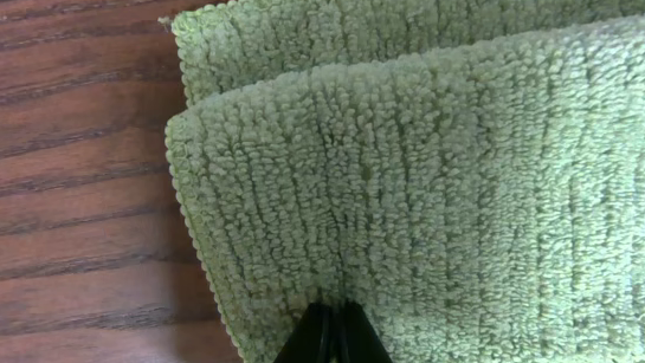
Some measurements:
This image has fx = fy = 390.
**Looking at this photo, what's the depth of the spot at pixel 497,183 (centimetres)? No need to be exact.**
8

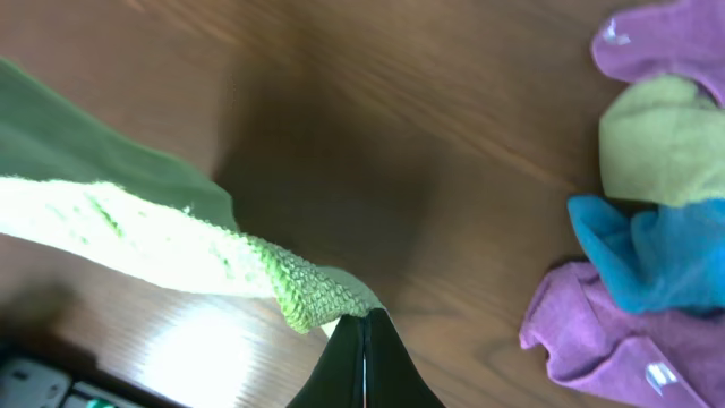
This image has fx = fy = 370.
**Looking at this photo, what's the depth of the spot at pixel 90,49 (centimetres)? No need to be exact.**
43

